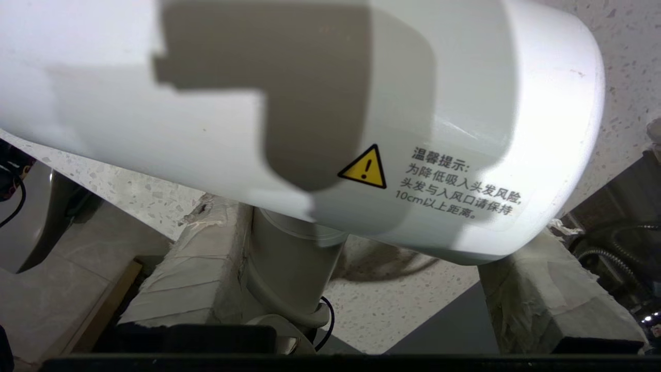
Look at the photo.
The spot at pixel column 148, row 183 to the spot at pixel column 77, row 323, how far (inches)? Answer in JSON.

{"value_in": 62}

For this image, is the camera closer to the spot at pixel column 148, row 183 or not, when compared with the spot at pixel column 394, row 335? Answer in JSON.

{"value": true}

How far back is the spot at pixel column 27, row 301 relative to the spot at pixel column 592, row 185, as seen by the camera (inches)? Answer in JSON.

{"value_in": 40}

